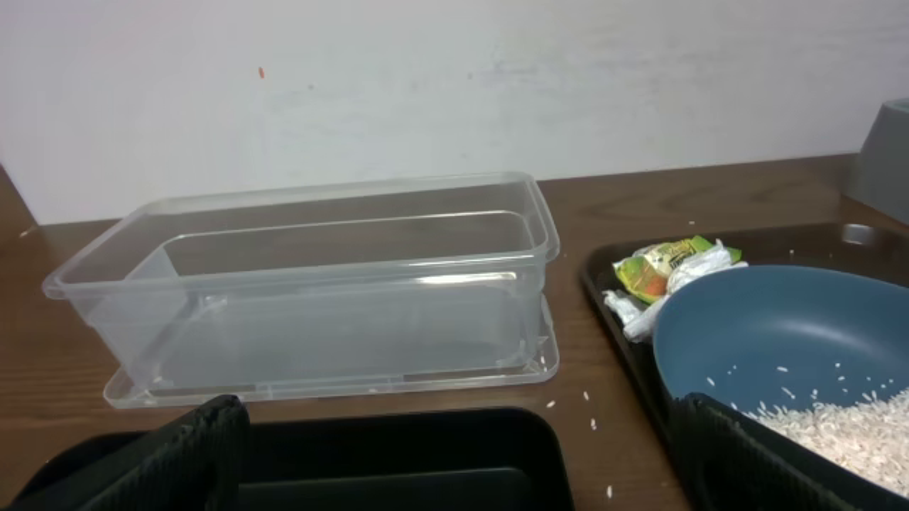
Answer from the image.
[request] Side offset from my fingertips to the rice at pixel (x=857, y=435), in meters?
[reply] right: 0.223
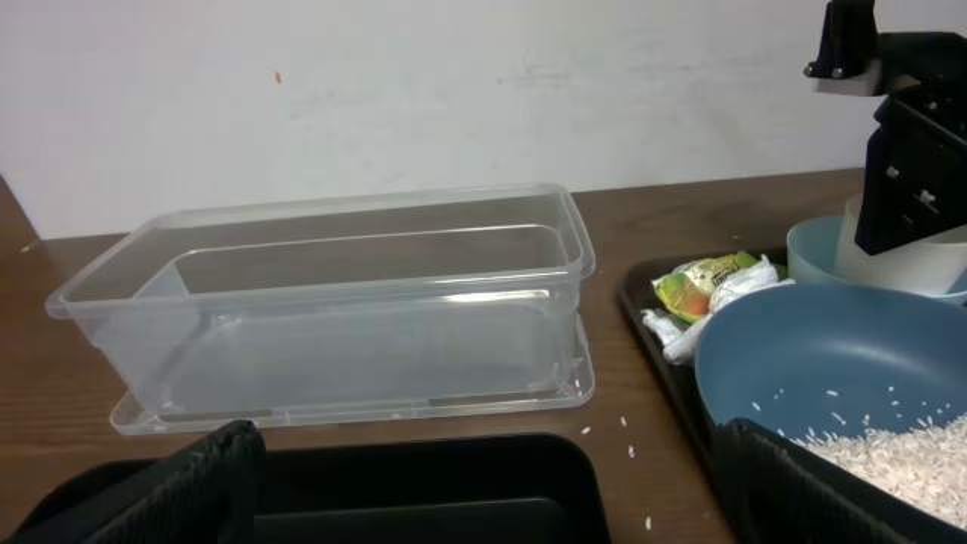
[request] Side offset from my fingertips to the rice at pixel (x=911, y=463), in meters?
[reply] right: 0.223
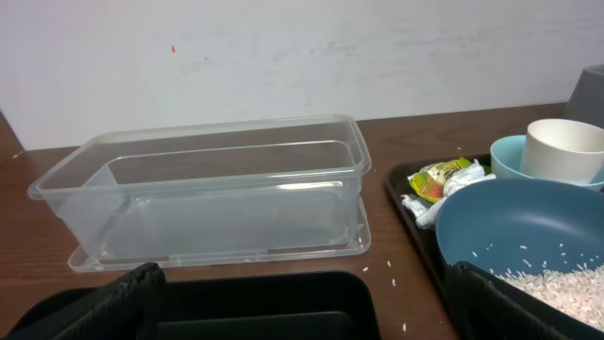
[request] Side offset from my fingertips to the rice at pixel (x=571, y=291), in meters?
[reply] right: 0.224
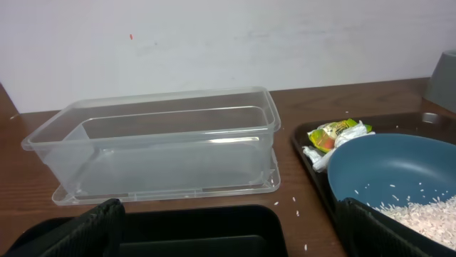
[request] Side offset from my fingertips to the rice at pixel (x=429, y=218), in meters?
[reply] right: 0.224
